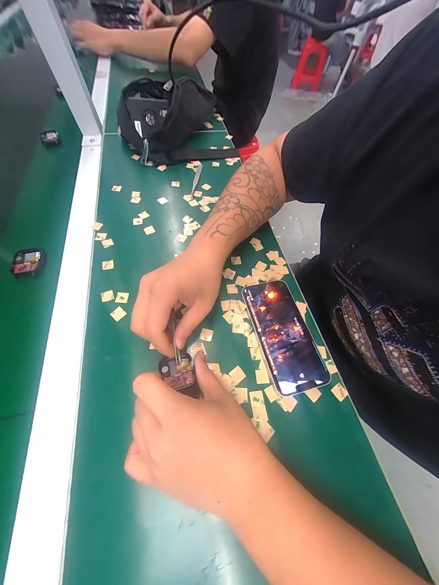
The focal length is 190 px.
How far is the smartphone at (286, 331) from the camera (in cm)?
25.4
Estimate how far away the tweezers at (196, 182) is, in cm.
39.0
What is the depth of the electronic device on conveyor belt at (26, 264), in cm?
27.7
